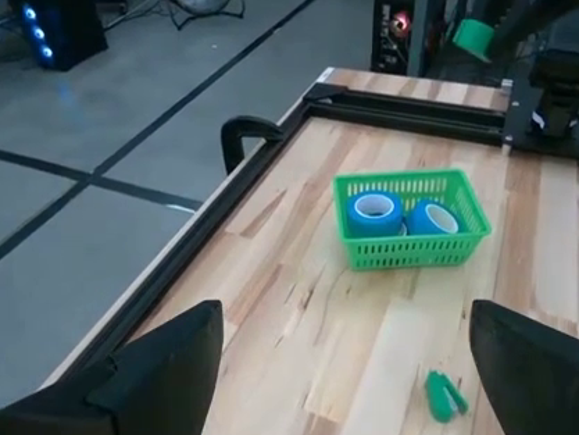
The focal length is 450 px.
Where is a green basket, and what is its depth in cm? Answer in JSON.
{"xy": [390, 252], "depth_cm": 46.9}
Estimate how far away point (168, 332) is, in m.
0.08
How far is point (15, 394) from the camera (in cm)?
134.8
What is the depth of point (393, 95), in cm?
77.8
